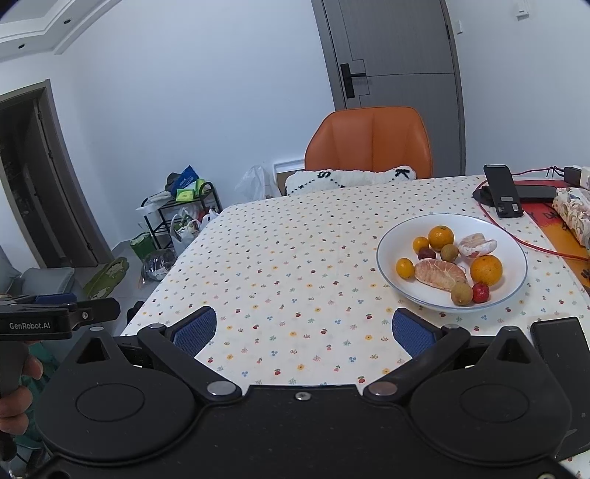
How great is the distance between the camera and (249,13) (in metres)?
1.32

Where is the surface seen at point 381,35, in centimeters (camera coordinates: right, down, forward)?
(49.5, -131.1, 132.4)

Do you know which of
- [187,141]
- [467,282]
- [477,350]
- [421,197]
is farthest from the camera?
[187,141]

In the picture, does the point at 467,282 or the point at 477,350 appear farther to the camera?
the point at 467,282

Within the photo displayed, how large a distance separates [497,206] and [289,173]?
5.060 feet

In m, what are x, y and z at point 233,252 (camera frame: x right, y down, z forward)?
(-0.130, 0.018, 0.510)

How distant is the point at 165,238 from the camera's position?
2240mm

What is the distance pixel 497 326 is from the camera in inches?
9.68

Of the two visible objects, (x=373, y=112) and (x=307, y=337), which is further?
(x=373, y=112)

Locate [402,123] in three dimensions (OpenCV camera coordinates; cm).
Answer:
(33.4, -40.2, 81.9)

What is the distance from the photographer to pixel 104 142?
1901 mm

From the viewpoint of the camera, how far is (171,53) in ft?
4.88

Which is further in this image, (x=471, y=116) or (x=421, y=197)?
(x=471, y=116)

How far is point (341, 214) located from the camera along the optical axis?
0.56 meters

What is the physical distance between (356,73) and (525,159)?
113.2cm

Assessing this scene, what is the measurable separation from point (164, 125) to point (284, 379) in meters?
2.14

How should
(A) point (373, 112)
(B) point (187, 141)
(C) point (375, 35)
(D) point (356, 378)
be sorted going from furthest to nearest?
(B) point (187, 141)
(C) point (375, 35)
(A) point (373, 112)
(D) point (356, 378)

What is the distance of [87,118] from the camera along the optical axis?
1768 mm

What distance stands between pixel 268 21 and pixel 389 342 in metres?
1.91

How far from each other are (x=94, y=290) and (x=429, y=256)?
103.68 inches

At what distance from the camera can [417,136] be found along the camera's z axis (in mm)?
774

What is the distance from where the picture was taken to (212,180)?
2019 millimetres

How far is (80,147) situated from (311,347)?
2888 millimetres
